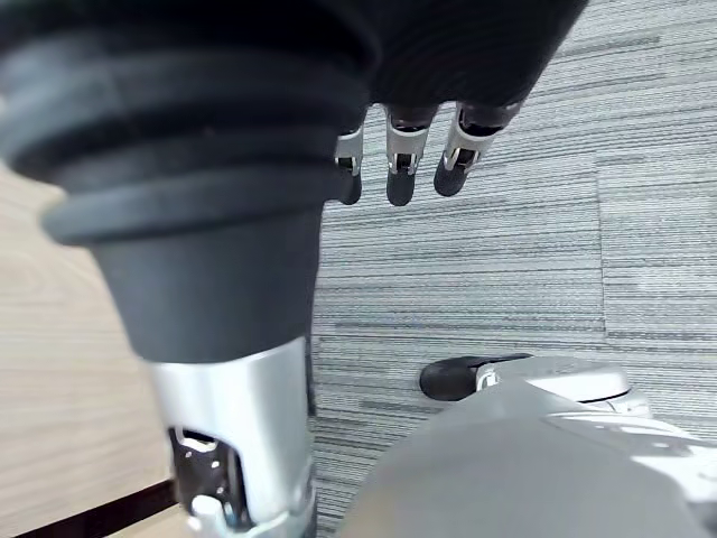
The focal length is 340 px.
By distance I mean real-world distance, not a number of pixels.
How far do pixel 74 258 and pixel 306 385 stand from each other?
1.277 ft

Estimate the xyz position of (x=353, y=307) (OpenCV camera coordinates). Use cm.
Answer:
(0.7, 5.0, 66.5)

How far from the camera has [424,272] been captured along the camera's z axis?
24.85 inches

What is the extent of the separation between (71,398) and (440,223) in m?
0.592

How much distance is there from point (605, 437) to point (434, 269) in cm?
52.9

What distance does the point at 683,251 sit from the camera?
500mm

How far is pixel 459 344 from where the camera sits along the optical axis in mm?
584

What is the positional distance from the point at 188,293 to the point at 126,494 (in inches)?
18.83

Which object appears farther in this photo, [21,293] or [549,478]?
[21,293]

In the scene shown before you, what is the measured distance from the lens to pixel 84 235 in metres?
0.048

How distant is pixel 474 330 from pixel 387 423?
22.6 cm

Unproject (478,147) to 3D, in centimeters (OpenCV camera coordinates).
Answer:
(5.8, -6.1, 15.2)

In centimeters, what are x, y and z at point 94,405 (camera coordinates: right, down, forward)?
(-27.3, 13.2, 35.8)

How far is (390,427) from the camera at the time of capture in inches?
23.45

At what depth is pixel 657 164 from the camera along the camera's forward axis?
0.535 meters

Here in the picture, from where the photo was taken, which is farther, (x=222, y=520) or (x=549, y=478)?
(x=549, y=478)

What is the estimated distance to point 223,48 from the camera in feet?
0.130

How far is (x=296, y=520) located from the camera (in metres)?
0.067

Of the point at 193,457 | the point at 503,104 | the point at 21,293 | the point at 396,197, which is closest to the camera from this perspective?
the point at 193,457

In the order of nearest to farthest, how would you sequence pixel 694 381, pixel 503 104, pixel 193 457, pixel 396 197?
1. pixel 193 457
2. pixel 503 104
3. pixel 396 197
4. pixel 694 381

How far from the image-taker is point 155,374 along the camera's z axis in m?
0.056

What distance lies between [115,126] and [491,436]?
13.2 centimetres

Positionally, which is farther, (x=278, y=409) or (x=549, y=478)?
(x=549, y=478)
